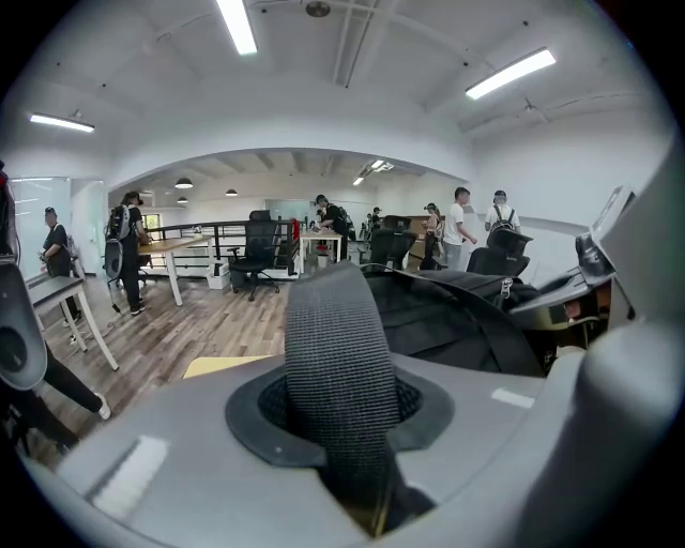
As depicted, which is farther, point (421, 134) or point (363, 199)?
point (363, 199)

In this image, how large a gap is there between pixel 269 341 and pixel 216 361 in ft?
3.900

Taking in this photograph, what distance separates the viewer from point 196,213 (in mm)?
4688

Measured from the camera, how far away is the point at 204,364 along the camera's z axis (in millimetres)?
258

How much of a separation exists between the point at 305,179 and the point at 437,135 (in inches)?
163.96

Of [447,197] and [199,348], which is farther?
[447,197]

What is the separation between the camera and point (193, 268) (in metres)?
2.499

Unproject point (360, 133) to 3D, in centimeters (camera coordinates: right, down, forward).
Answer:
(34.4, -233.2, 220.8)

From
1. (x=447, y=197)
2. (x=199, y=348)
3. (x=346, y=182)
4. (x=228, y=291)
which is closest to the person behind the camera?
(x=199, y=348)

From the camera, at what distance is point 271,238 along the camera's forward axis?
2.247 meters

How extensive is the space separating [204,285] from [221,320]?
1265 mm

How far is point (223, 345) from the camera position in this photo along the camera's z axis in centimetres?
118.0

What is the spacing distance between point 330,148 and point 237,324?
2.809 metres

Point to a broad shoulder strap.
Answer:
(334, 352)

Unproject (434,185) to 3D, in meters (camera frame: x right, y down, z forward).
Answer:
(2.756, -2.522, 3.998)

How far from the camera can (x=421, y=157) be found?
2447 mm

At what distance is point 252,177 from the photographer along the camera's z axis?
4.735 metres

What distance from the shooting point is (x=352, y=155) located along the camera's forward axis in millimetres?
2455
